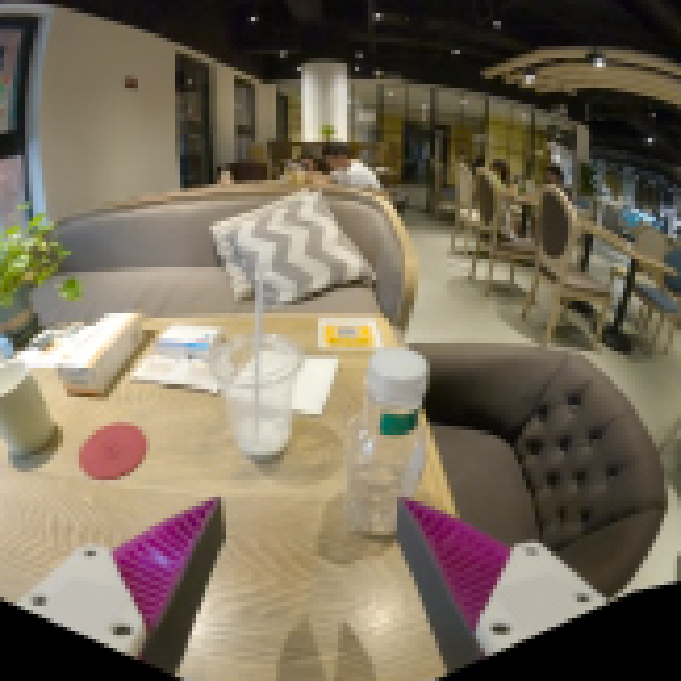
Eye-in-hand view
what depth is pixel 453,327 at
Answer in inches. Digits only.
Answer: 87.8
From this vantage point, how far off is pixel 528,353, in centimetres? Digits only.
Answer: 72.6
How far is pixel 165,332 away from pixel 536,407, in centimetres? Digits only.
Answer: 75.2
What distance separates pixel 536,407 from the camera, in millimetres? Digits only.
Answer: 697
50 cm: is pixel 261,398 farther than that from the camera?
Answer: no
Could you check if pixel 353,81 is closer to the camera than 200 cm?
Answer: no
